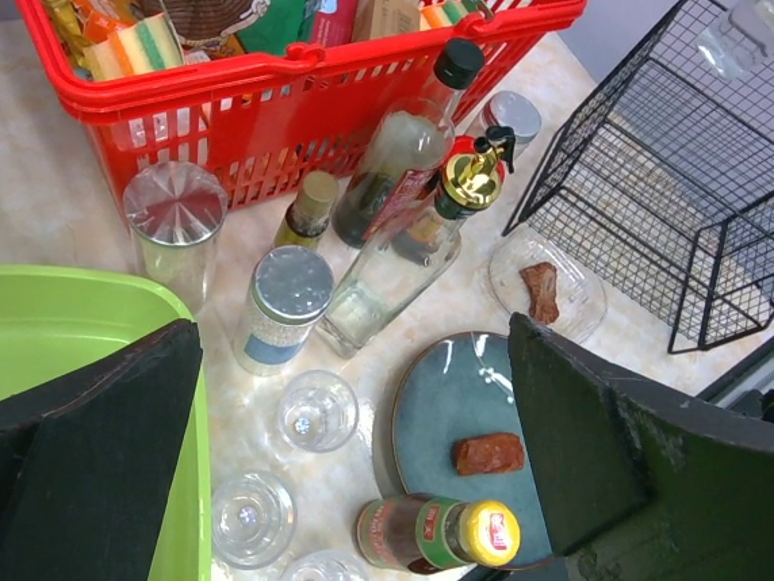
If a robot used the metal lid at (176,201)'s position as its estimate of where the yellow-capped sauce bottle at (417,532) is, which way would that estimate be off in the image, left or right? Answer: Left.
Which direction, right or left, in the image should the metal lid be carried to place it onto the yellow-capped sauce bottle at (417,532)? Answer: Right.
